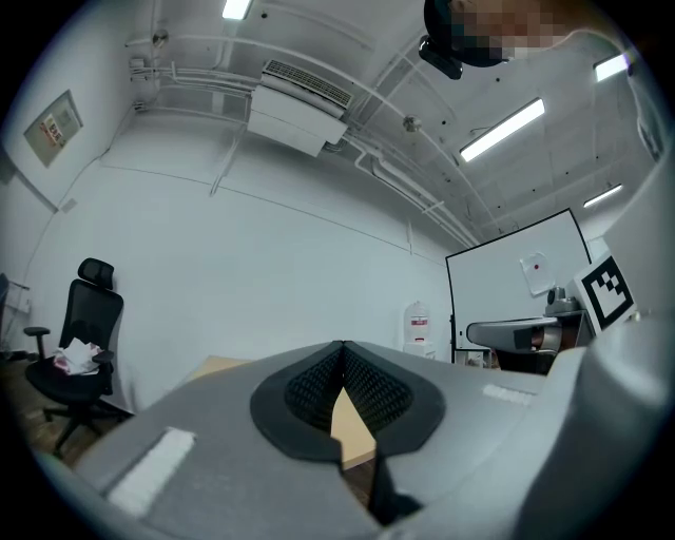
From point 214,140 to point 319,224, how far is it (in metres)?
1.45

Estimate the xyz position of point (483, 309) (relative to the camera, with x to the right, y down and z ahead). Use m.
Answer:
(1.151, 0.343, 0.994)

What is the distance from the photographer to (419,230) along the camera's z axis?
2.54 metres

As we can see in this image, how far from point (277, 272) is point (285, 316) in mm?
353

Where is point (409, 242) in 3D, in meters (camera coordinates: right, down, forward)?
(1.056, -0.376, 2.270)

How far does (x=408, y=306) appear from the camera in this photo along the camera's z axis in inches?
73.20

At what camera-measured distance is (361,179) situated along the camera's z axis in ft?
6.91

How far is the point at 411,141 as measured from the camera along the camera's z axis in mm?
1888

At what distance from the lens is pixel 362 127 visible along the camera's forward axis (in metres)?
1.45

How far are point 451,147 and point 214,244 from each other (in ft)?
10.58

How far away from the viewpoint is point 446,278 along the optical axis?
8.844 feet

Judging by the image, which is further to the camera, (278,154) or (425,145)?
(425,145)

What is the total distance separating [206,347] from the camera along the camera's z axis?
81.6 centimetres

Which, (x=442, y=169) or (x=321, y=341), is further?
(x=442, y=169)

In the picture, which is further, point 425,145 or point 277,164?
point 425,145

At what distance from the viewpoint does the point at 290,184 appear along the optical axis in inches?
59.09

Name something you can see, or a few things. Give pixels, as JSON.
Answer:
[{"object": "tabletop", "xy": [350, 426]}]

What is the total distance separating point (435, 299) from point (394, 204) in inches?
65.09
